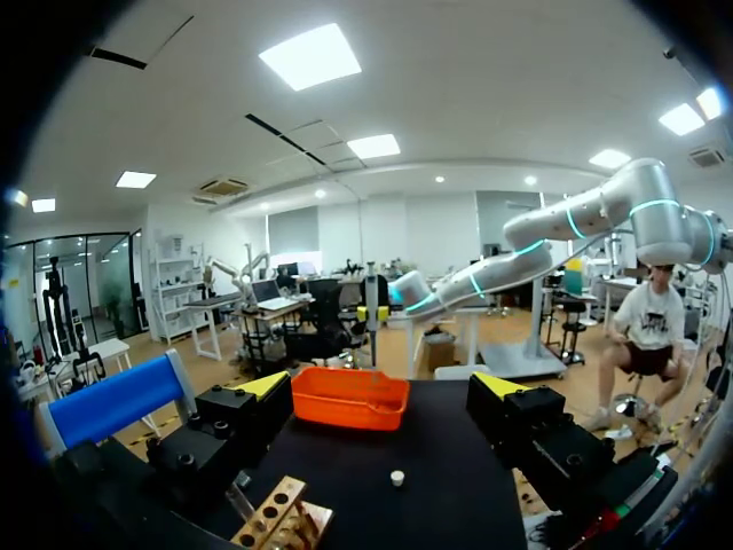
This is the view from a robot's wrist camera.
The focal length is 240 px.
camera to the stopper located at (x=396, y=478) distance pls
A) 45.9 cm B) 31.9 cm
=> B
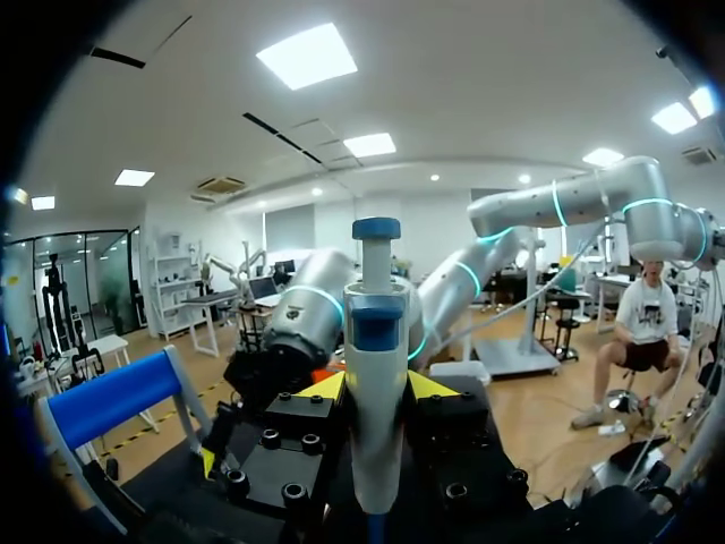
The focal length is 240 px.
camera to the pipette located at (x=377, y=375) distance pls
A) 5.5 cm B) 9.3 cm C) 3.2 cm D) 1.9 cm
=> B
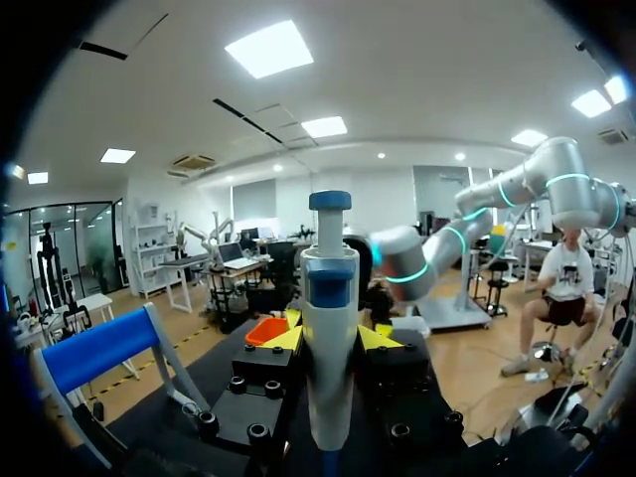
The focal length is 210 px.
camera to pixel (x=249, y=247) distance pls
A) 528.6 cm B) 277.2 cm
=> A
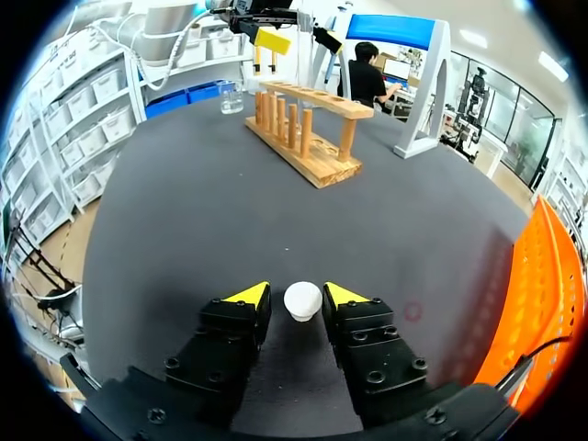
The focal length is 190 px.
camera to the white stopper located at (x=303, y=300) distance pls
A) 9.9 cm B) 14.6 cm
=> A
